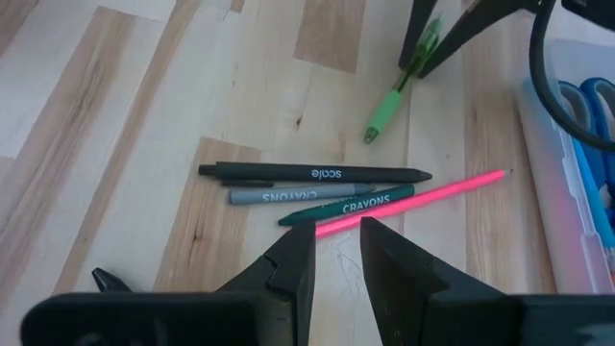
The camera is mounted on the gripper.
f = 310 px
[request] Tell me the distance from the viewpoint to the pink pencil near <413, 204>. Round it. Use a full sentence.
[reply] The estimated depth of the pink pencil near <413, 204> from the camera is 20 cm.
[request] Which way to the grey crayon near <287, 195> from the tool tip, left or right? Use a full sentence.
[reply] In the photo, the grey crayon near <287, 195> is found to the left of the gripper.
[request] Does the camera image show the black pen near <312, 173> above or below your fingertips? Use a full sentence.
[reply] The black pen near <312, 173> appears above the fingertips in the camera image.
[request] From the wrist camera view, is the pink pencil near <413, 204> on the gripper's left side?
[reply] No
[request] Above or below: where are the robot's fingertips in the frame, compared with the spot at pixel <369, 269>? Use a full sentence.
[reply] In the frame, the robot's fingertips are above the spot at pixel <369, 269>.
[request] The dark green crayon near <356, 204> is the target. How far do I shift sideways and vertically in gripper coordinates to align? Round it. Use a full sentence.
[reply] To line the gripper up with the dark green crayon near <356, 204> in its own frame, it should move 2 cm right and 3 cm down.
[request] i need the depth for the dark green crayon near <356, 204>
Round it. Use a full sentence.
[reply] In this image, the depth of the dark green crayon near <356, 204> is roughly 19 cm.
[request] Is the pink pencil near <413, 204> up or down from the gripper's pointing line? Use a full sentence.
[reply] In gripper coordinates, pointing straight at the pink pencil near <413, 204> requires the gripper to move down.
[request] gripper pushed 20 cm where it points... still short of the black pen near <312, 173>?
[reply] No
